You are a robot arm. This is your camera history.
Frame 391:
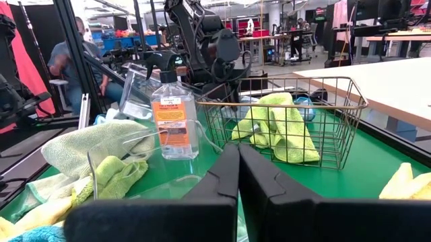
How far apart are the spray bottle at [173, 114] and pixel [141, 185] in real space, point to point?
14.2 cm
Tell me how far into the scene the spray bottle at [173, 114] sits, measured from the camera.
42.1 cm
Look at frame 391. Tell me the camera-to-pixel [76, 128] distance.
73.1 cm
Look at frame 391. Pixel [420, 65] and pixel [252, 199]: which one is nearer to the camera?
pixel [252, 199]
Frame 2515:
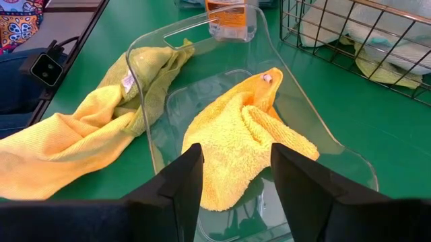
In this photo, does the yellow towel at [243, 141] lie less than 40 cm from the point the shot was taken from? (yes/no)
yes
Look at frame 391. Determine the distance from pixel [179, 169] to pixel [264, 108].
22.6 cm
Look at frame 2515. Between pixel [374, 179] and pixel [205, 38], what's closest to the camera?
pixel [374, 179]
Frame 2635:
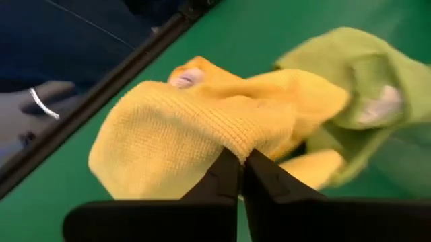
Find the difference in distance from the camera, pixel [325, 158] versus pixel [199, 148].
5.9 cm
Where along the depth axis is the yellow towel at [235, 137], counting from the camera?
9.3 cm
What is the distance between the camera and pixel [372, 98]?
16.1 cm
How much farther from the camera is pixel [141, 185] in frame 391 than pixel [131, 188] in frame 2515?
10.0 cm
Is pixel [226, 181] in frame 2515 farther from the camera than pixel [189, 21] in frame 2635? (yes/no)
no
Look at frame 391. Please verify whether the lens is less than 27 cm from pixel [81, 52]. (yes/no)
no
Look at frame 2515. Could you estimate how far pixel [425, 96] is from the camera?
29.2 cm
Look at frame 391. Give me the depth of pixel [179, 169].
42.8 cm
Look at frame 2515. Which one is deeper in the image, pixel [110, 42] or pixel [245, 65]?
pixel [110, 42]
